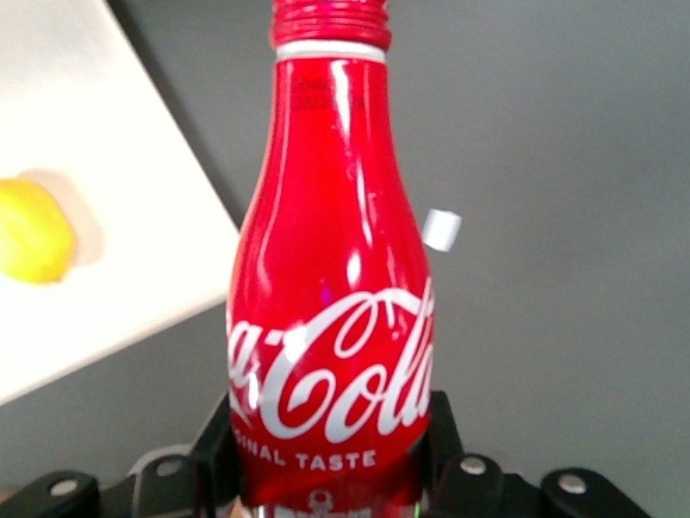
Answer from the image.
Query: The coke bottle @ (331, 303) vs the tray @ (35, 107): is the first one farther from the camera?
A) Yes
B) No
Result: B) No
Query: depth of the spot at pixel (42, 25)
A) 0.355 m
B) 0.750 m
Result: A) 0.355 m
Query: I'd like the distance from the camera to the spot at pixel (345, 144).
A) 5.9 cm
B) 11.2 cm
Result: B) 11.2 cm
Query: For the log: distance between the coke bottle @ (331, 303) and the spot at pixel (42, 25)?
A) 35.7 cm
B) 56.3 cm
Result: A) 35.7 cm
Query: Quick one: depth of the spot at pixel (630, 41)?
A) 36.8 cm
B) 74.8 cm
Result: A) 36.8 cm
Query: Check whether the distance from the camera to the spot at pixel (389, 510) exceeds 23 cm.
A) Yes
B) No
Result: B) No
